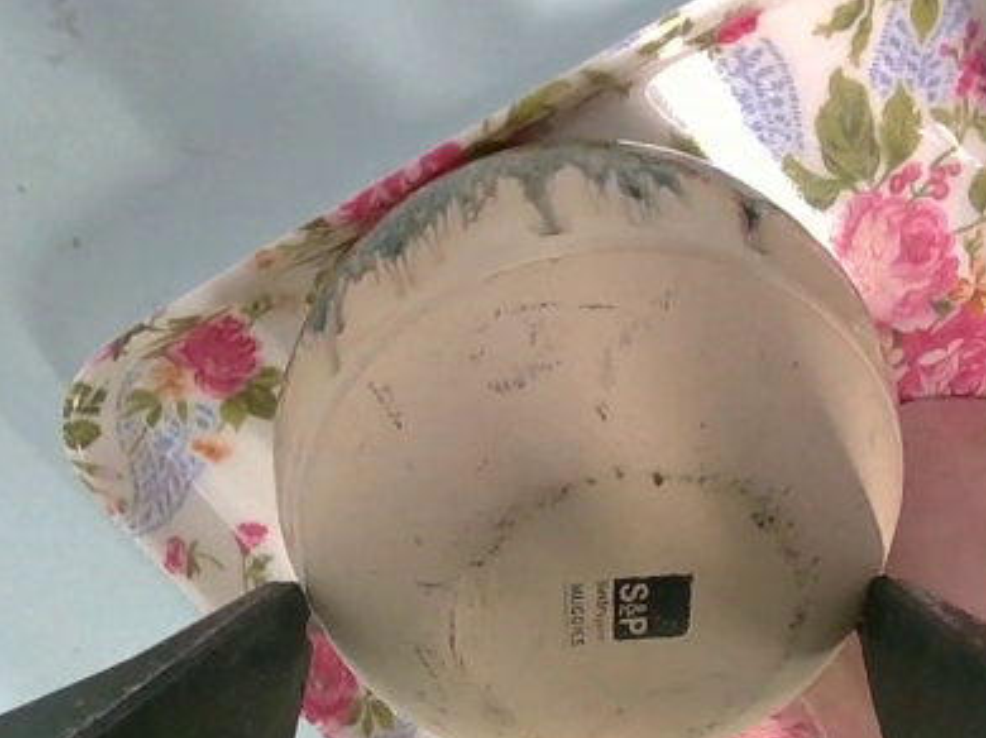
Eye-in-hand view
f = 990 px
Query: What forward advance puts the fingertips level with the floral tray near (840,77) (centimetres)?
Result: Approximately 9.7 centimeters.
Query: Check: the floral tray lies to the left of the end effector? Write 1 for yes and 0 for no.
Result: 0
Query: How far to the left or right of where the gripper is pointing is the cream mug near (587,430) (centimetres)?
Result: 0.1 centimeters to the right.
